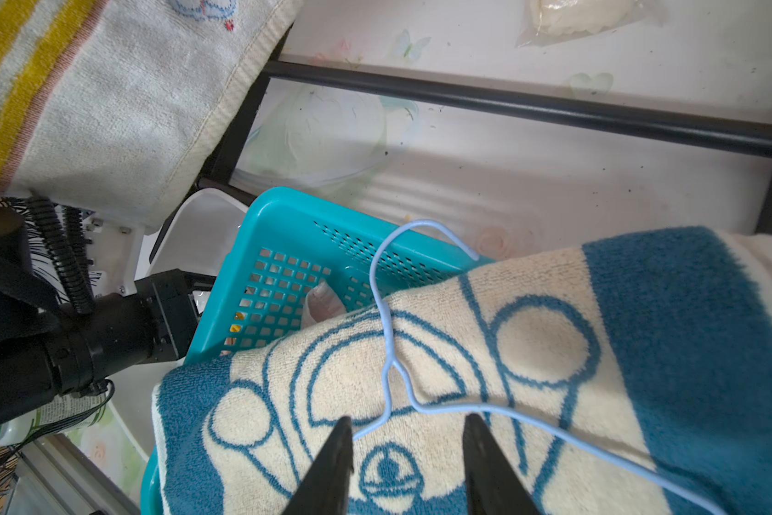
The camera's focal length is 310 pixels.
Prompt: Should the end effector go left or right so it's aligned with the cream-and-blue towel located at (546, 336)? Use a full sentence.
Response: Relative to the end effector, the cream-and-blue towel located at (546, 336) falls on the right.

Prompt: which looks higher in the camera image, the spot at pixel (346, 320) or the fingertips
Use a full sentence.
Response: In the camera image, the spot at pixel (346, 320) appears higher than the fingertips.

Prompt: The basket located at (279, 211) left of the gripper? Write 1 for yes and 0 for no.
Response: 1

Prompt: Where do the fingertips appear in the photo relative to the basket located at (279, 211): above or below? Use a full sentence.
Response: In the photo, the fingertips are below the basket located at (279, 211).

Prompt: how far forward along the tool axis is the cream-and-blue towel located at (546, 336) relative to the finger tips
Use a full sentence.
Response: Ignoring sideways offset, the cream-and-blue towel located at (546, 336) is ahead of the fingertips along the tool axis by 0.047 m.

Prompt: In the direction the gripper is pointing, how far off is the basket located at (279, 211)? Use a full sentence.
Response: Along the gripper's pointing direction, the basket located at (279, 211) lies ahead of the fingertips by 0.170 m.

